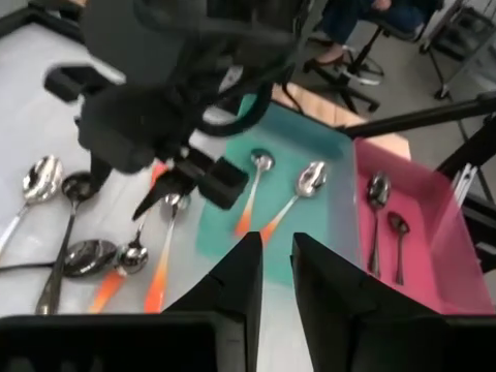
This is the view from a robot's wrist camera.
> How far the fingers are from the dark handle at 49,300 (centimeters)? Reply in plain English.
The gap between the jaw tips and the dark handle at 49,300 is about 27.1 centimeters.
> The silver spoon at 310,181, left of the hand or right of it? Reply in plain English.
Aligning the TCP with the silver spoon at 310,181 requires a shift to the right.
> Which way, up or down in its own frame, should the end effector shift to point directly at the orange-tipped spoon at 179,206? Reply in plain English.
In the tool frame, the vertical direction toward the orange-tipped spoon at 179,206 is down.
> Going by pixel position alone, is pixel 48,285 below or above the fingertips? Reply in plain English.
Pixel 48,285 appears below the fingertips in the photo.
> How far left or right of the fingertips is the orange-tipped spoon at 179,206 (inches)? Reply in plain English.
Centering the tool tip on the orange-tipped spoon at 179,206 calls for a sideways translation of 3.6 inches to the left.
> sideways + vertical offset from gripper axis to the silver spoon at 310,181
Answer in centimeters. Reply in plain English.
To center the silver spoon at 310,181 on the tool axis, the gripper moves 8.2 centimeters to the right and 10.1 centimeters down.
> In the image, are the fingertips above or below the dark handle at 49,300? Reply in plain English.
In the image, the fingertips are above the dark handle at 49,300.
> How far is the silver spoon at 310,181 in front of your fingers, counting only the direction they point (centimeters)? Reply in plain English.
For the fingertips to be even with the silver spoon at 310,181, the arm must advance 36.8 centimeters.
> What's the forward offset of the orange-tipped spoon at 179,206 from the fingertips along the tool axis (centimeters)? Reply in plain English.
The orange-tipped spoon at 179,206 lies ahead of the gripper tips, along the gripper axis, by 27.5 centimeters.
